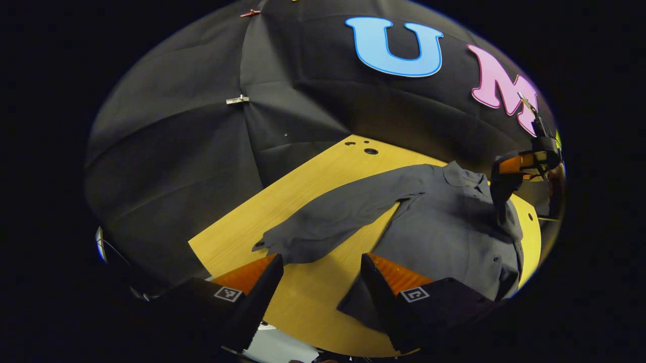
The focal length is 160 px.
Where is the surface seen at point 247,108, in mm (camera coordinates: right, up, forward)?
(-317, 375, 556)

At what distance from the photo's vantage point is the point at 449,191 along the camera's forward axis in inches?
14.45

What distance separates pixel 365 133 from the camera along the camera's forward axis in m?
0.65

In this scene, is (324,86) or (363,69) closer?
(363,69)

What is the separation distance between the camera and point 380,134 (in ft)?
2.02

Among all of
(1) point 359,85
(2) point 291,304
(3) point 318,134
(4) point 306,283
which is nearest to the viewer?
(2) point 291,304

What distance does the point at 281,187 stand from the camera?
0.40m

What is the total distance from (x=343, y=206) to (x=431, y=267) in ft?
0.75

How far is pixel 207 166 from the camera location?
0.53 m

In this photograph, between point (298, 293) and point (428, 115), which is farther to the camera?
point (428, 115)

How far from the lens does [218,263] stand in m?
0.21

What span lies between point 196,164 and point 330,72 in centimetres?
66.4

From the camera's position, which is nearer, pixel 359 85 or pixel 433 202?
pixel 433 202

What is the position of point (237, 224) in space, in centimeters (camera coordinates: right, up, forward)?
(-17.4, -8.8, 29.0)

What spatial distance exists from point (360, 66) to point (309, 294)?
70.3 centimetres

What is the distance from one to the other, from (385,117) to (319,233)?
1.731 feet

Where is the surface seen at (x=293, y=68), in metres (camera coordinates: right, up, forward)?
(-0.127, 0.582, 0.515)

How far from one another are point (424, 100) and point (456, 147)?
0.23 metres

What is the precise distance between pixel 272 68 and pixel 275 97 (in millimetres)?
169

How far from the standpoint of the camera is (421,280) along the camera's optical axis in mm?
80

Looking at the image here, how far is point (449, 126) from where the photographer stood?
0.39 m

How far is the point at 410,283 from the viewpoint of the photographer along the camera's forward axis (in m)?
0.08

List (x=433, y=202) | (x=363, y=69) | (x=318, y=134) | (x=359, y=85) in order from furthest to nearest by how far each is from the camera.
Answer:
(x=318, y=134)
(x=359, y=85)
(x=363, y=69)
(x=433, y=202)
